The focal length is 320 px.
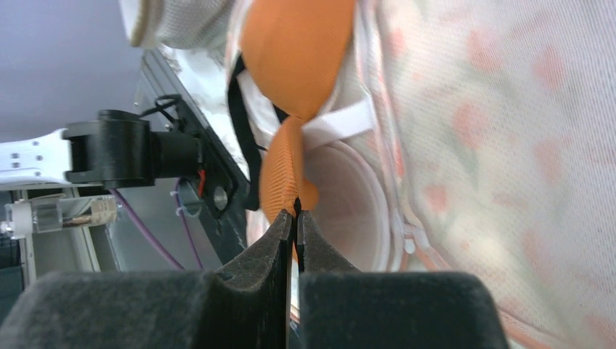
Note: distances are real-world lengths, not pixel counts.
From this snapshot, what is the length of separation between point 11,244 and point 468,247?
94.27 inches

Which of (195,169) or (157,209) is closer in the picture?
(195,169)

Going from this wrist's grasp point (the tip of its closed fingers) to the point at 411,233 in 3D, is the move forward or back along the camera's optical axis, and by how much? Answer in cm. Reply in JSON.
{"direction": "forward", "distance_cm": 8.0}

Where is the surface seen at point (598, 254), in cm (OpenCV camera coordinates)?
(14.6, 3.9, 15.7)

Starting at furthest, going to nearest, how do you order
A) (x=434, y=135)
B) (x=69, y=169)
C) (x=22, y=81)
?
(x=22, y=81)
(x=69, y=169)
(x=434, y=135)

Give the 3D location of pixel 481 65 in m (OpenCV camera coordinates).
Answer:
(0.104, -0.068, 0.190)

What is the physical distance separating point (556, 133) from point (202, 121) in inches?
15.94

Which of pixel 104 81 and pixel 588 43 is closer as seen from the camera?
pixel 588 43

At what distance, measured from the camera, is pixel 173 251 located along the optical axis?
0.54m

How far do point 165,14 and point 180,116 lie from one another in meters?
0.17

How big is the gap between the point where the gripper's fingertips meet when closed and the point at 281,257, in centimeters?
5.8

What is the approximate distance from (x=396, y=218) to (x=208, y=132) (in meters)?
0.30

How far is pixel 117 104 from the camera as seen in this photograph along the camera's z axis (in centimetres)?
62.6

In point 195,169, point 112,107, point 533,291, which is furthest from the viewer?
point 112,107

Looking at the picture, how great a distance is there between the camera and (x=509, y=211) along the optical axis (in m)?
0.18

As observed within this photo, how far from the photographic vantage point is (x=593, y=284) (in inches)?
6.28

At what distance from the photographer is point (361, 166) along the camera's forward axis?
236mm

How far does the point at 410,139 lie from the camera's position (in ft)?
0.73

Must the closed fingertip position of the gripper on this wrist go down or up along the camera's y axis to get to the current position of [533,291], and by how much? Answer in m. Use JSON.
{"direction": "down", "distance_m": 0.047}

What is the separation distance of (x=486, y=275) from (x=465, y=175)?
64 millimetres

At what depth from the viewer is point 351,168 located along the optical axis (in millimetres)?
246

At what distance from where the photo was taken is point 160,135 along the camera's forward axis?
395 mm

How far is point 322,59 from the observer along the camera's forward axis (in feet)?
0.75

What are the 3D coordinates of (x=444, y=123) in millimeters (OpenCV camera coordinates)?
(88, -35, 207)

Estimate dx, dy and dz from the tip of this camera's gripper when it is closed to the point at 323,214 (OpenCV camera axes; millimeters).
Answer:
(19, 16, 133)

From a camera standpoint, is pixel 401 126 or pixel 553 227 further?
pixel 401 126

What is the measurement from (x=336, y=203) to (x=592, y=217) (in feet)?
0.54
